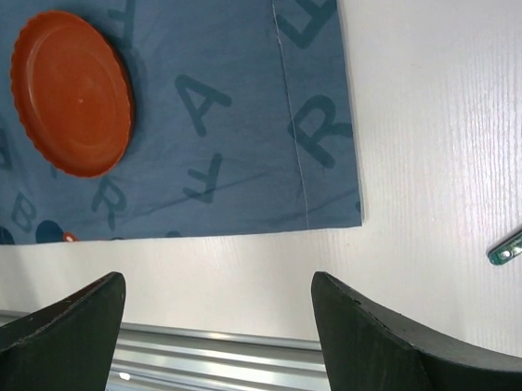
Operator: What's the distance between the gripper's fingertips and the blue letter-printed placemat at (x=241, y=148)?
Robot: 8.9 inches.
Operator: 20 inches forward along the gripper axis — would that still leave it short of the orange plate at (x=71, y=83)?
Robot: No.
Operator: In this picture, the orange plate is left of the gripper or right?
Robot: Left.
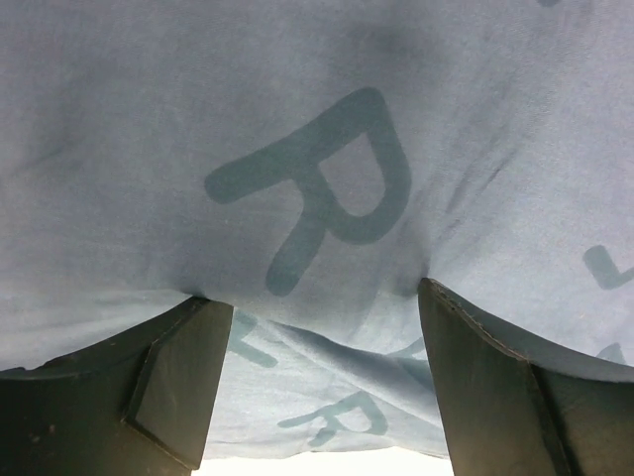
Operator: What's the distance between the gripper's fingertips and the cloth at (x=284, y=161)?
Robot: 2.2 inches.
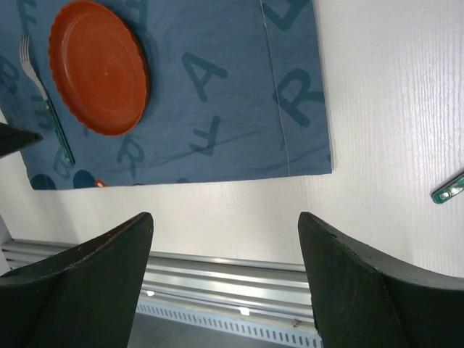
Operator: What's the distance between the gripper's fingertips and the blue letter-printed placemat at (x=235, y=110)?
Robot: 8.6 inches.
